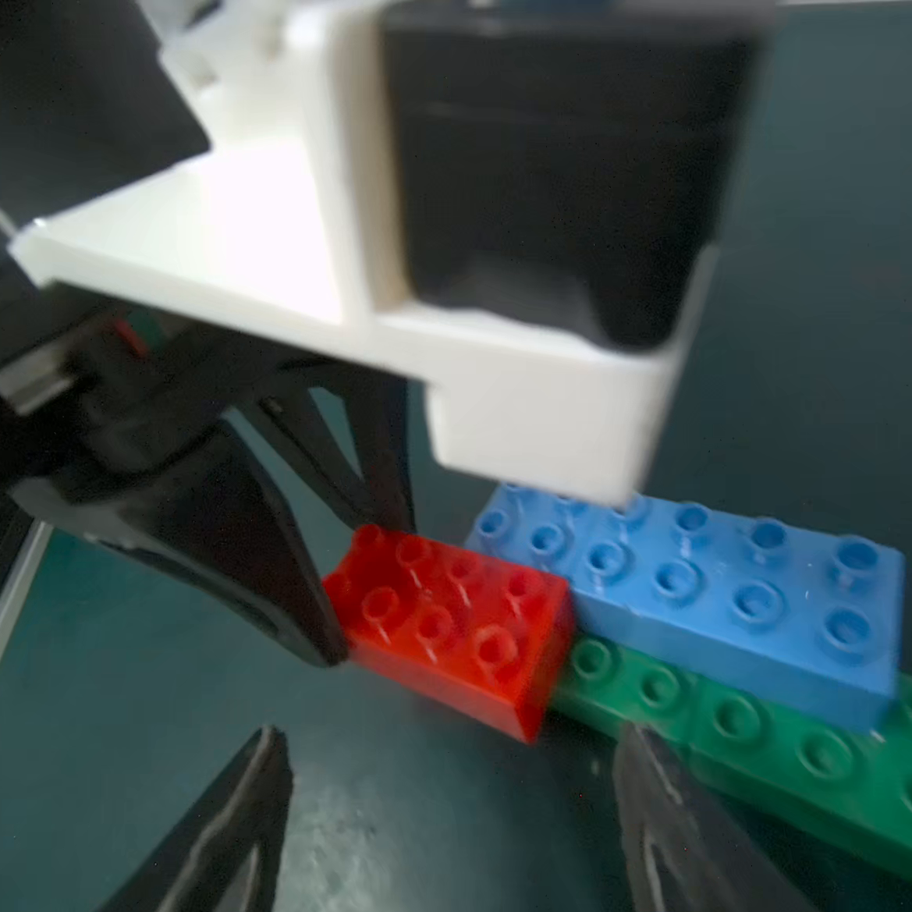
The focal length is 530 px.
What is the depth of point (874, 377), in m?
0.201
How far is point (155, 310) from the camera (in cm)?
8.3
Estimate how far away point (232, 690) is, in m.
0.192
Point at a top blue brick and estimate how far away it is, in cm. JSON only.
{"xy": [761, 602], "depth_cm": 11.8}
